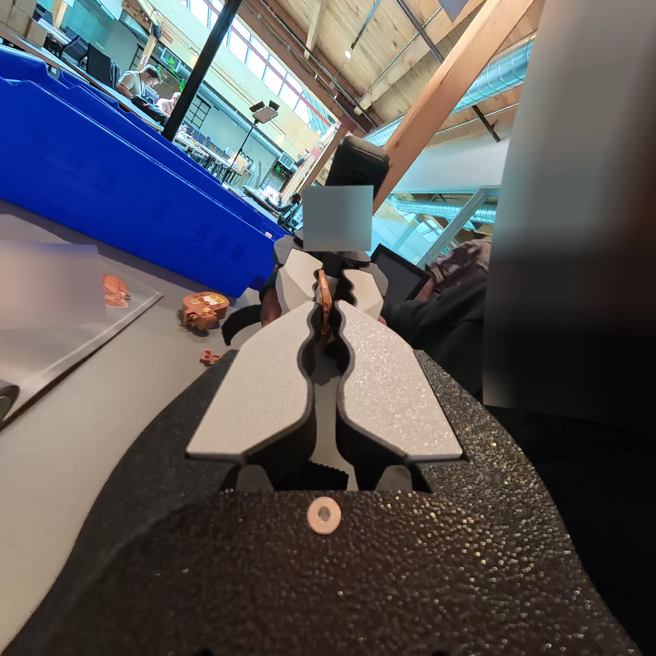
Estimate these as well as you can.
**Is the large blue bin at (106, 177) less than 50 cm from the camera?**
Yes.

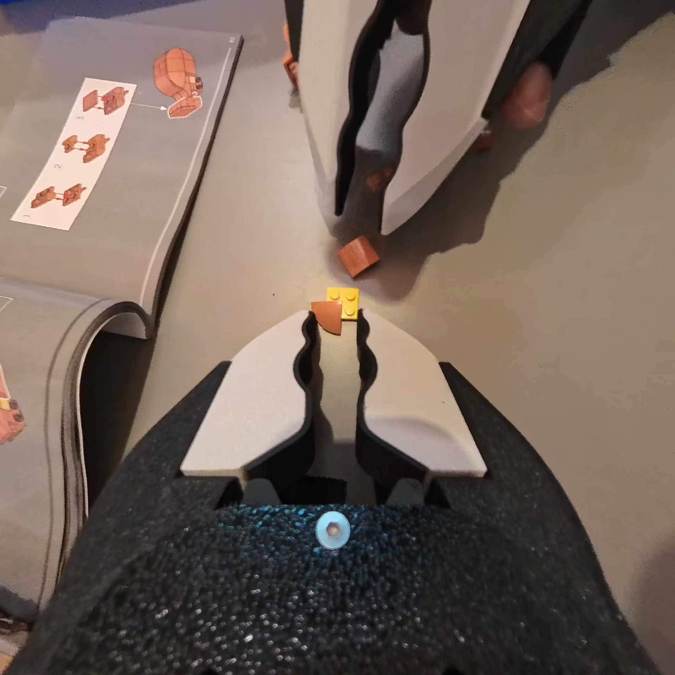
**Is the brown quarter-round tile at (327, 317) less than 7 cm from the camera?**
No.

